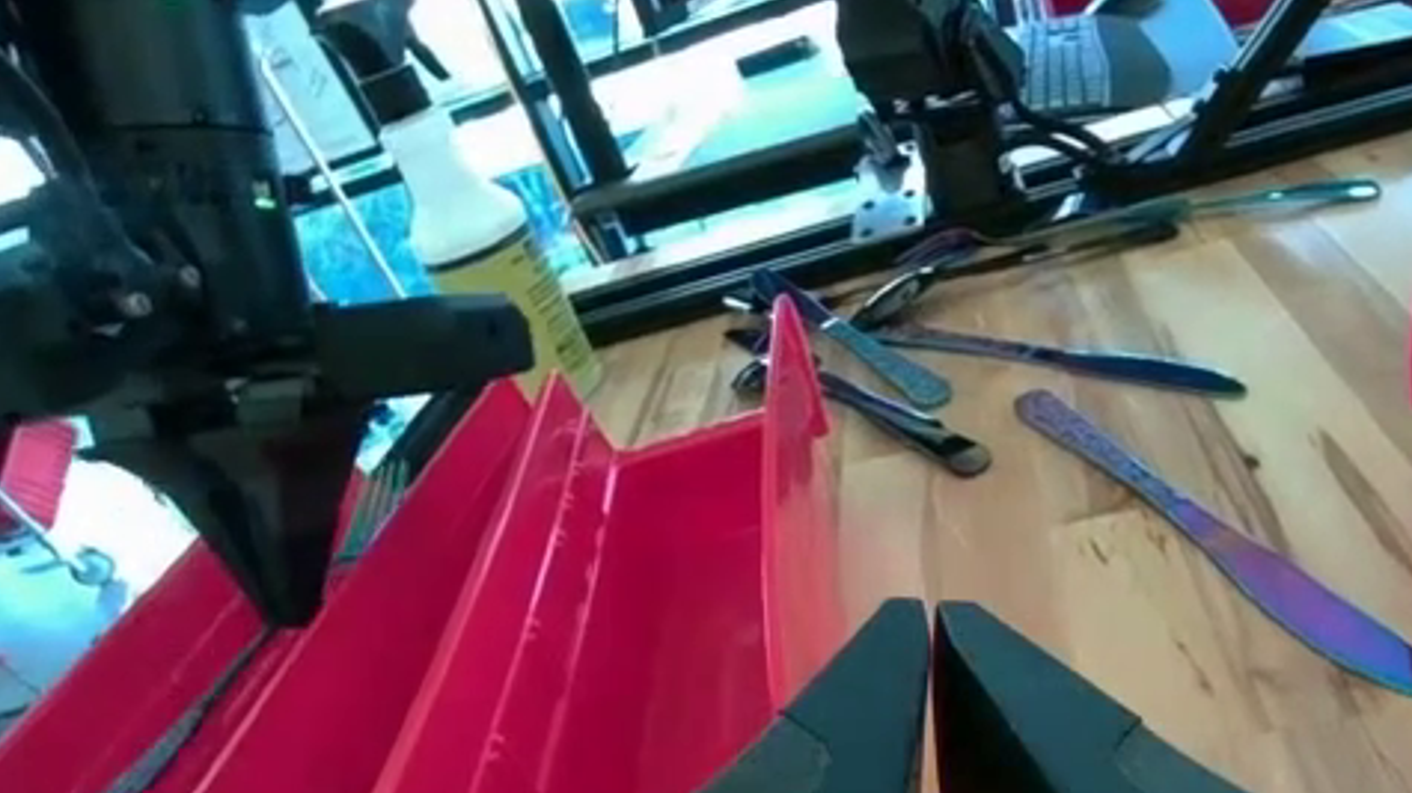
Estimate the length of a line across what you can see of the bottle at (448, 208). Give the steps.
Real size: about 5.5 cm
Endpoints: (411, 227), (496, 184)
Size in pixels = sqrt((496 - 411)^2 + (227 - 184)^2) = 95 px
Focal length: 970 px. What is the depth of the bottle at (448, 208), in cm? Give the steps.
Distance from the camera = focal length * real size / size in pixels = 970 * 5.5 / 95 = 56.2 cm
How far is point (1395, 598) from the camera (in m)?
0.309
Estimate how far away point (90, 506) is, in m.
3.301
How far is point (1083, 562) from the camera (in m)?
0.364
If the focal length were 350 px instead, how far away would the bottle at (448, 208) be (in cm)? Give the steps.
Distance from the camera = focal length * real size / size in pixels = 350 * 5.5 / 95 = 20.3 cm
